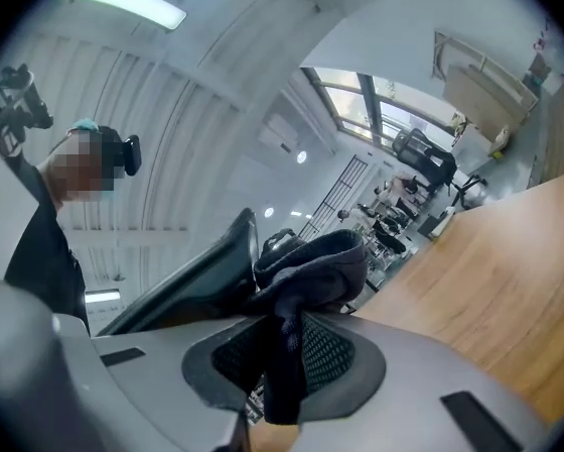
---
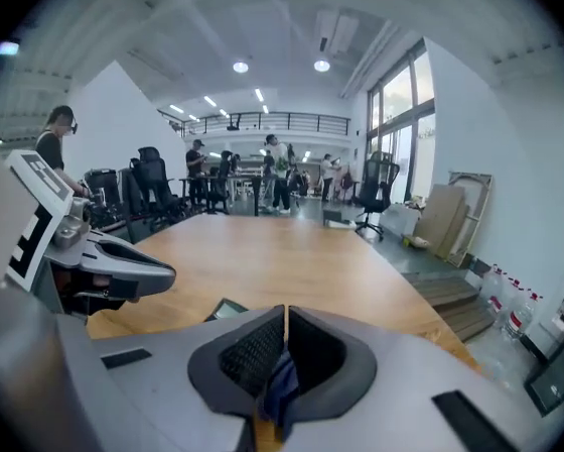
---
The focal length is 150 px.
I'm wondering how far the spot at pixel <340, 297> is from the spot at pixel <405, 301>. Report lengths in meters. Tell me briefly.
0.17 m or so.
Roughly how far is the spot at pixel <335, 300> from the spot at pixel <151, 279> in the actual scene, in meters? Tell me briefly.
About 0.33 m, straight-line.
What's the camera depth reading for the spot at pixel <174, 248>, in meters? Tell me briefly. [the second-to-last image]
Roughly 2.21 m from the viewpoint.
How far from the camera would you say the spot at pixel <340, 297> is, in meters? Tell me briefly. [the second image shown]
0.31 m or so.
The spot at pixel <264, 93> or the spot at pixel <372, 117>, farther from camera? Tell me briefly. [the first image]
It's the spot at pixel <372, 117>.
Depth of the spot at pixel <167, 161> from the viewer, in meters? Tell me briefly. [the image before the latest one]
Somewhere near 1.43 m.
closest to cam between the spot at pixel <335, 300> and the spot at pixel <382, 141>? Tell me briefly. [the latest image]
That would be the spot at pixel <335, 300>.
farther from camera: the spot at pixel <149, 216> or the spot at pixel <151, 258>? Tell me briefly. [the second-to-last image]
The more distant is the spot at pixel <151, 258>.
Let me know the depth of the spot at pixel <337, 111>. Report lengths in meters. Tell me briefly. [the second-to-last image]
Looks like 4.39 m.
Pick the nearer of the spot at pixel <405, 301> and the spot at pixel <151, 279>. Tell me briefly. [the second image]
The spot at pixel <151, 279> is in front.
